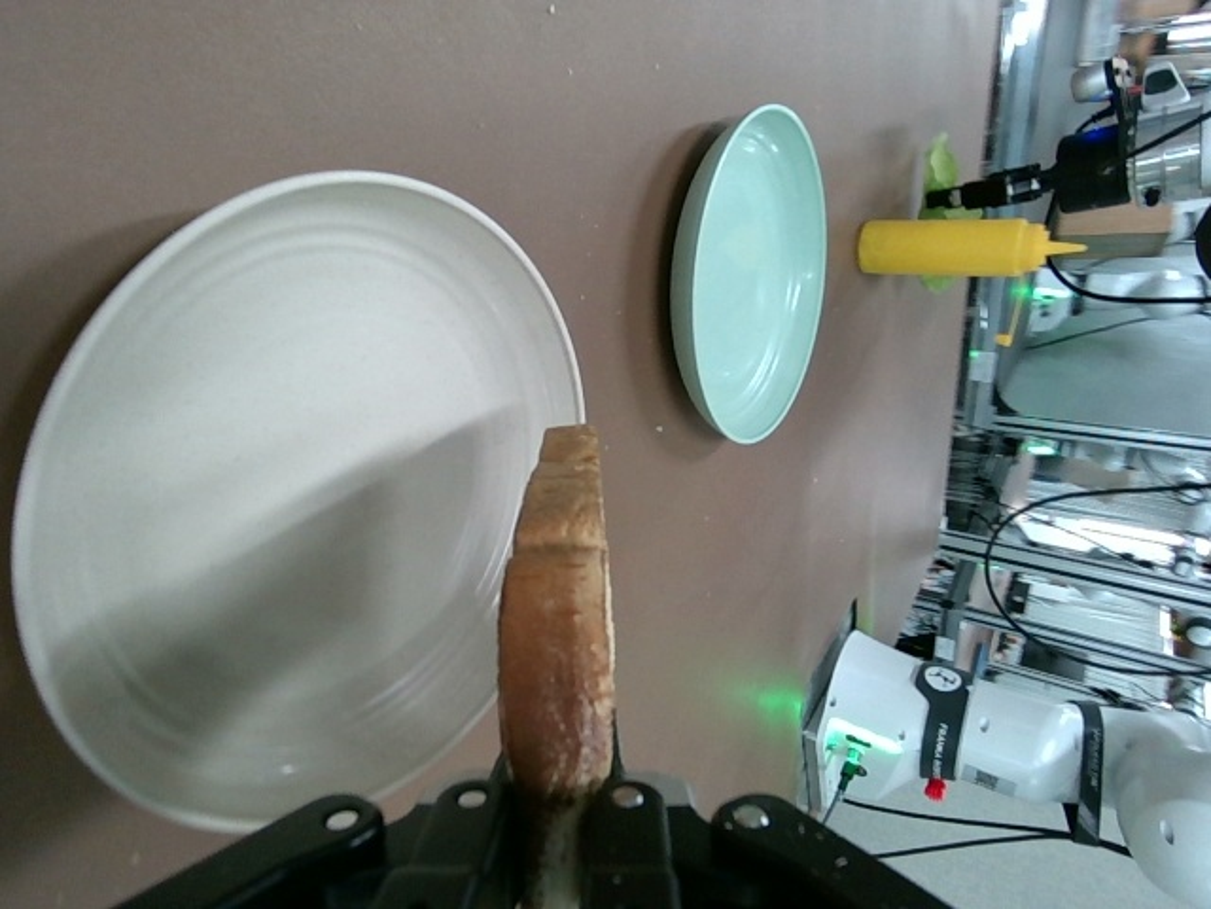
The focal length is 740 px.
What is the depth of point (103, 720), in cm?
17.8
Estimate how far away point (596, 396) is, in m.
0.368
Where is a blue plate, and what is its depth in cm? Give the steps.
Position in the image: (750, 247)
Edge pixels: (749, 114), (749, 442)
Apparent size = 442 − 114 = 328 px
Physical size ≈ 19.6 cm
Distance = focal length × physical size / apparent size = 740 × 19.6 / 328 = 44.2 cm
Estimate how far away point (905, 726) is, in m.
0.812
